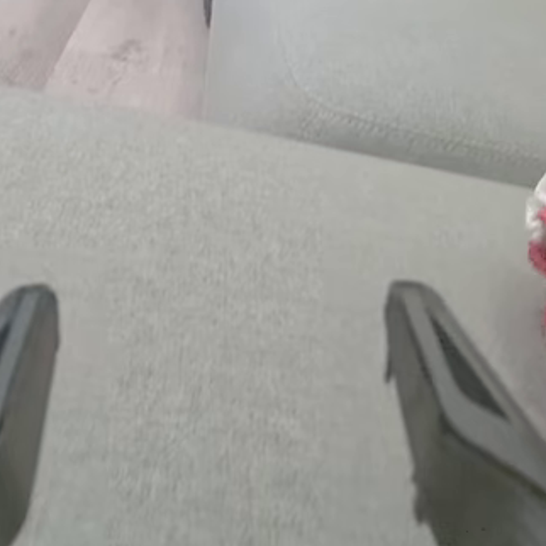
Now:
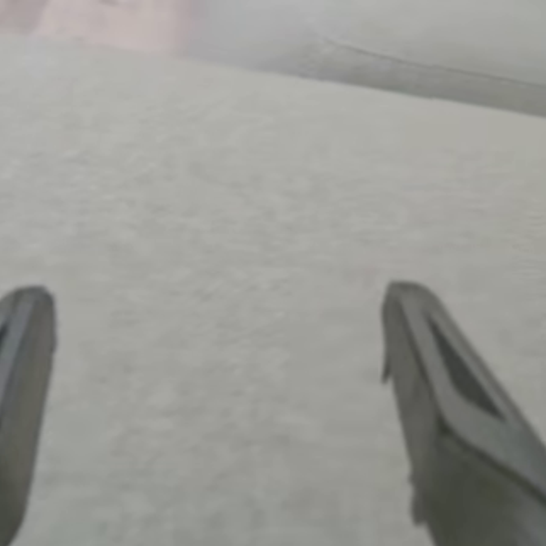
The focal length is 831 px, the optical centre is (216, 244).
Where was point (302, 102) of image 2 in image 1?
[299, 164]
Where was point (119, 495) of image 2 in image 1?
[143, 470]
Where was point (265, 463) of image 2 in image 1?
[258, 453]
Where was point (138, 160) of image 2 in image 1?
[158, 208]
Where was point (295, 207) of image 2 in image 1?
[289, 254]
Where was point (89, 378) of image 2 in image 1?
[118, 381]
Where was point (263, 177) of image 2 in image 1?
[263, 227]
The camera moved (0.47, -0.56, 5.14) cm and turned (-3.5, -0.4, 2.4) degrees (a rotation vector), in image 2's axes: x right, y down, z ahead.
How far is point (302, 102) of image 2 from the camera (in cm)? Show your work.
In image 1: (299, 164)
Lens distortion: small
Corrected for the turn = (299, 164) rotated by (3.5, 0.4, -2.4) degrees = (301, 109)
Shift in y = 109 − 102 = 7 px, too small to triangulate
Depth ≈ 36.9 cm
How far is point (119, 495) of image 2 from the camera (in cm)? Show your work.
In image 1: (143, 470)
Lens distortion: small
Corrected for the turn = (143, 470) rotated by (3.5, 0.4, -2.4) degrees = (158, 419)
Shift in y = 419 − 495 = -76 px
Pixels from centre = 419 − 244 = 175 px
Depth = (focal length × move down − pixels from centre × move ahead) / shift = (831 × (-0.56) − 175 × 5.14) / (-76) = (-465.36 − 899.5) / (-76) = -1364.86 / (-76) = 18.0 cm
